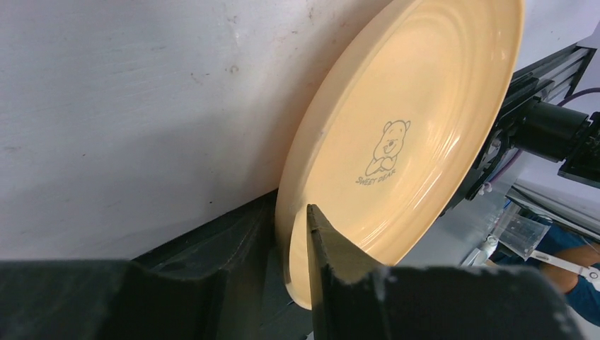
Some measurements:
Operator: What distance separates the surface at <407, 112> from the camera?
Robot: 18.3 cm.
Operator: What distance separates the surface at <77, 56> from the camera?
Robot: 7.2 cm.
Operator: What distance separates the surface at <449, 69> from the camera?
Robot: 18.7 cm.
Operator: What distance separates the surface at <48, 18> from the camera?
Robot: 6.6 cm.
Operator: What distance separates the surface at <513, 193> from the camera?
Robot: 68.5 cm.
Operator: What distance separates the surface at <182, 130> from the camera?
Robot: 10.0 cm.
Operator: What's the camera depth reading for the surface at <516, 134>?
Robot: 37.6 cm.
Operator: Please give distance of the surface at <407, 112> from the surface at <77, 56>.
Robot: 16.2 cm.
